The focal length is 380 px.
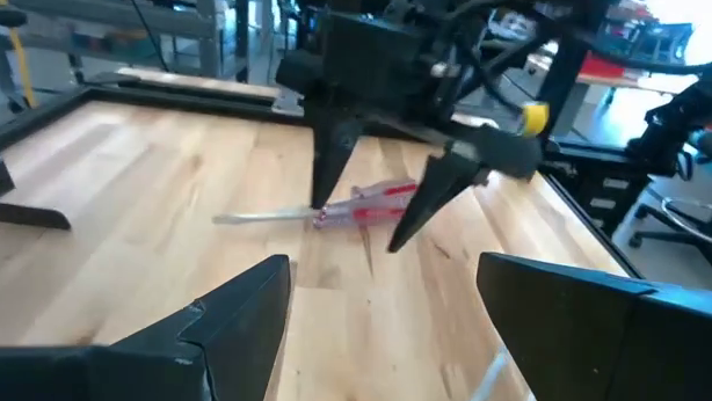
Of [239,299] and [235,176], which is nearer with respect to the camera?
[239,299]

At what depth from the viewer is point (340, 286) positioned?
33.4cm

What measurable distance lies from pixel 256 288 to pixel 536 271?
0.061m

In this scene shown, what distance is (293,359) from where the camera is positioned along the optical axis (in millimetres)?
265

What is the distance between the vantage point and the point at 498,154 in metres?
0.204

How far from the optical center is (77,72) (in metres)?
2.593

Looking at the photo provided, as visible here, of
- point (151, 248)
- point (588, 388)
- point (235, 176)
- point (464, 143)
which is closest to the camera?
point (588, 388)

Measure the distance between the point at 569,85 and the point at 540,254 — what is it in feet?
1.021

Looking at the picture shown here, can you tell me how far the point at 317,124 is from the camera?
0.873ft

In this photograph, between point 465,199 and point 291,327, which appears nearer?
point 291,327

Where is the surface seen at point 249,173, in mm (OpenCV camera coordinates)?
(-134, -34, 473)

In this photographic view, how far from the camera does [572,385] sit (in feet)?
0.220

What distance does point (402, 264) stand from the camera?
0.371 m

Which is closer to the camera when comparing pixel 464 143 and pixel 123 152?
pixel 464 143

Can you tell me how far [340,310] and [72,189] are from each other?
313 mm

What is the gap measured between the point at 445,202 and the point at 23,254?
34.4cm

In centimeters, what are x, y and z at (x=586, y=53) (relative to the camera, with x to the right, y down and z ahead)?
(34.0, -21.7, 55.6)

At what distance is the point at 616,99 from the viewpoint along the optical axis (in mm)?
3527

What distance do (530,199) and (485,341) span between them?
0.284 meters

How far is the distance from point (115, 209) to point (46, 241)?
0.064 meters

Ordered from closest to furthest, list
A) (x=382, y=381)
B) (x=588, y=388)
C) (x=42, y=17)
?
(x=588, y=388) → (x=382, y=381) → (x=42, y=17)

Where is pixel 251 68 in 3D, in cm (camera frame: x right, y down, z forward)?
(-77.1, -96.5, 275.7)

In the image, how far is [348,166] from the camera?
529 millimetres
